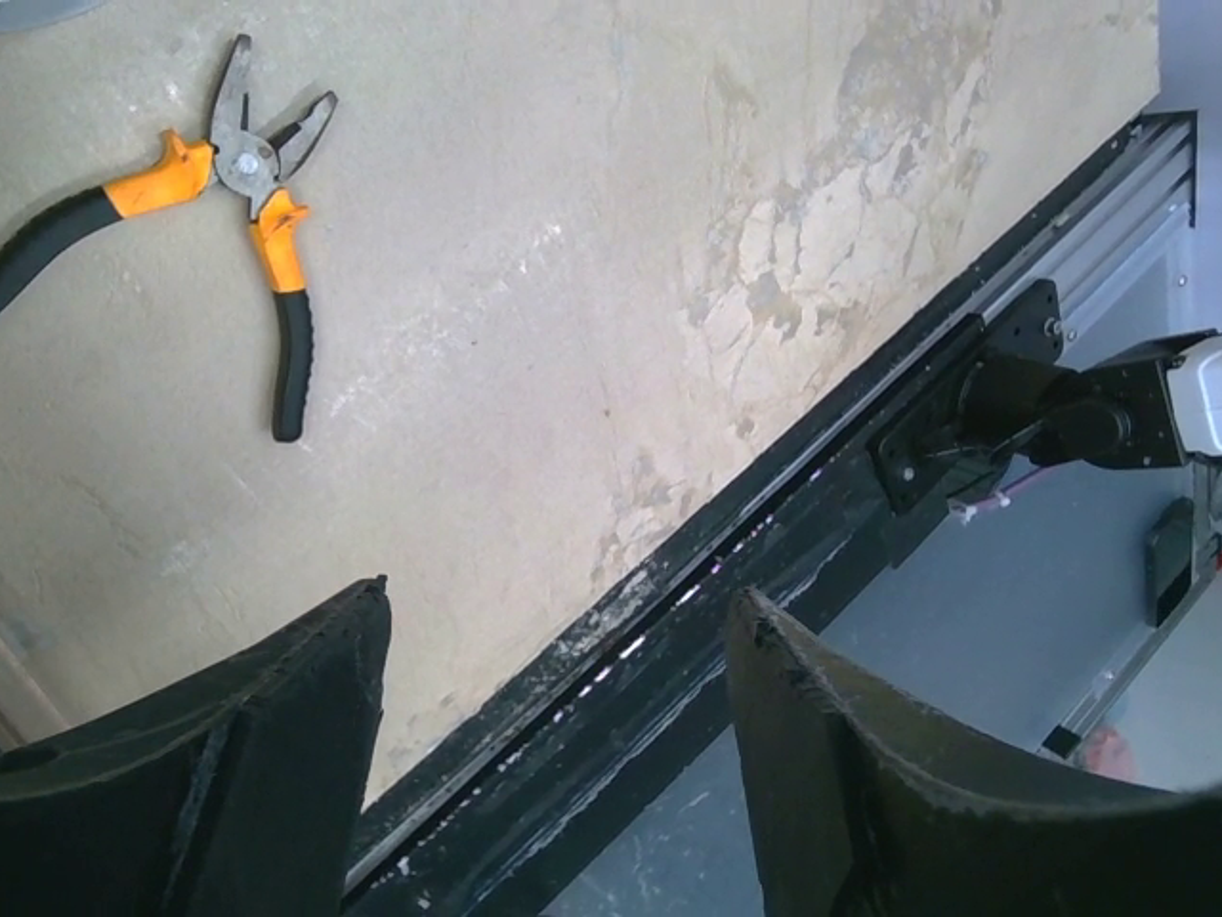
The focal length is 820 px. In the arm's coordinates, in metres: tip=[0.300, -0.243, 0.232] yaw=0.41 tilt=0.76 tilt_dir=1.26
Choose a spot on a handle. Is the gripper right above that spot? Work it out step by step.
Handle: pixel (170, 182)
Spot straight below the gripper: (292, 392)
Gap right in the image ~ -0.034 m
Gap up in the image ~ 0.076 m
Image right, in the arm's axes = (cos(yaw), sin(yaw)) = (cos(0.41), sin(0.41)) = (0.917, 0.399)
Image up, in the arm's axes = (-sin(yaw), cos(yaw)) = (-0.399, 0.917)
Move = gap right * image right + gap up * image up = -0.034 * (0.917, 0.399) + 0.076 * (-0.399, 0.917) = (-0.062, 0.056) m
Goal = tip + move = (0.300, -0.243) + (-0.062, 0.056) = (0.238, -0.187) m
Distance to move = sqrt((-0.062)**2 + 0.056**2) = 0.084 m
Lined up (within 0.02 m)? 0.084 >= 0.02, so no
